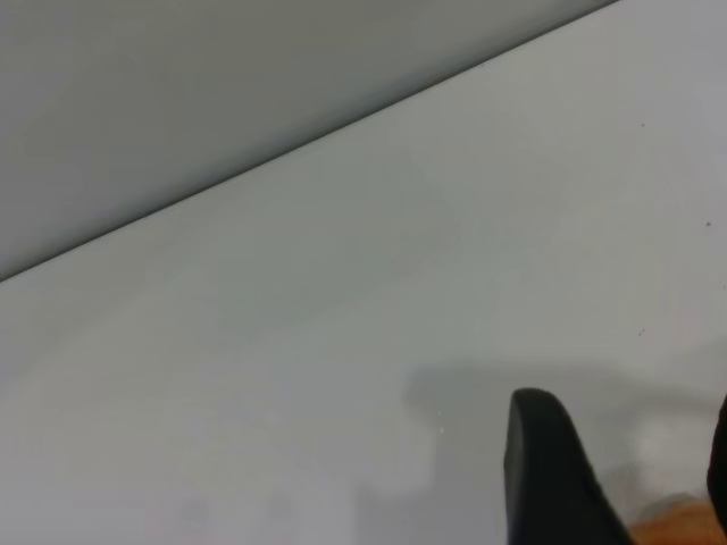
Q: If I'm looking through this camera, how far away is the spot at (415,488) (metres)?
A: Approximately 0.322 metres
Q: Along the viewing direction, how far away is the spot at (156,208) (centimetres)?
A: Approximately 42.8 centimetres
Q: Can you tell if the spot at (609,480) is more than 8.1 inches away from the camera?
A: Yep
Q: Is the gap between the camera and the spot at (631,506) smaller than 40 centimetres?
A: Yep
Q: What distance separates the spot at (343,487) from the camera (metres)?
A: Approximately 0.330 metres
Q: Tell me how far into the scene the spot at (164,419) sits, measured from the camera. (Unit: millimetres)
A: Approximately 364 millimetres
